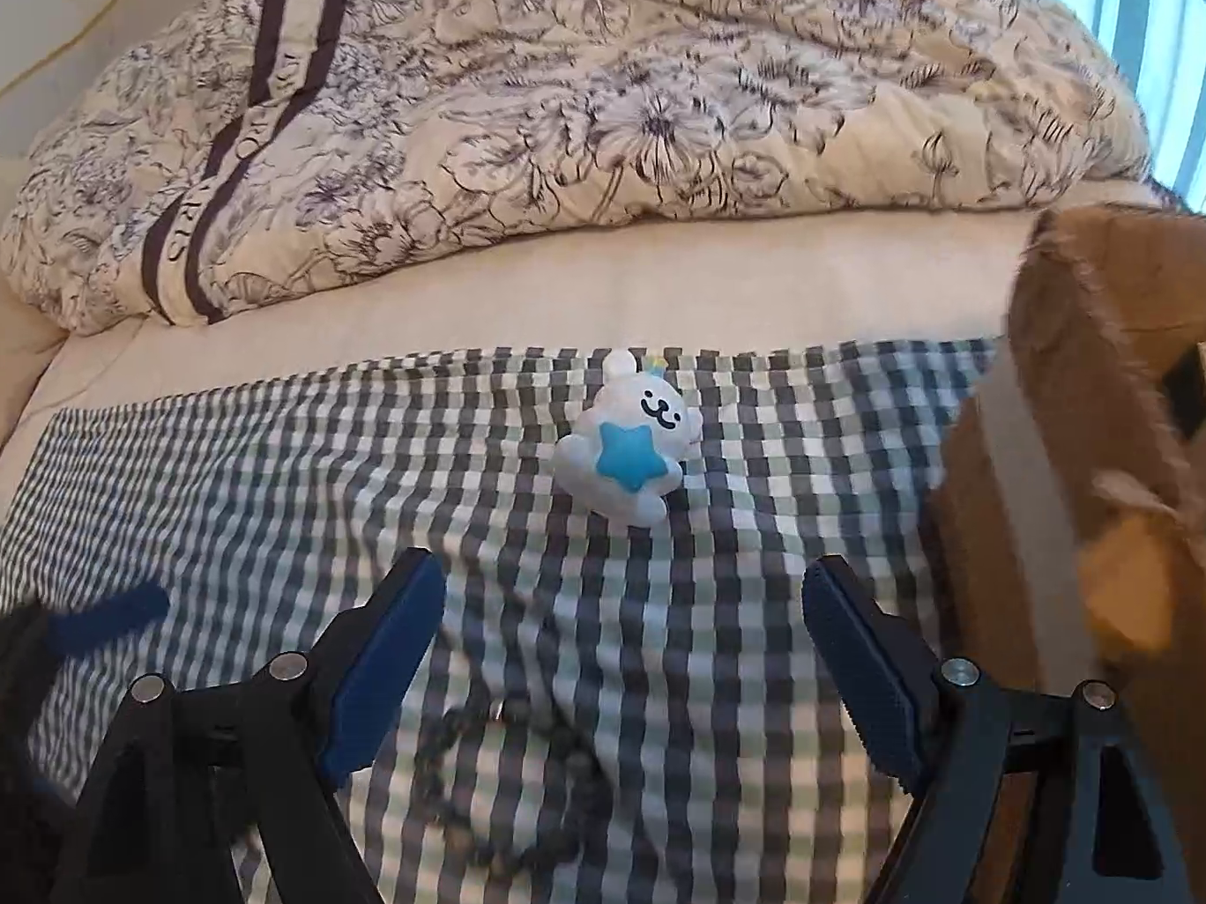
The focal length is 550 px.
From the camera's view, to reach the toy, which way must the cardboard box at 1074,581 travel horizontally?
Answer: Left
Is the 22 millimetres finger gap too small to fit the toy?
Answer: Yep
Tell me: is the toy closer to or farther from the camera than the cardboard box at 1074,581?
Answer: Farther
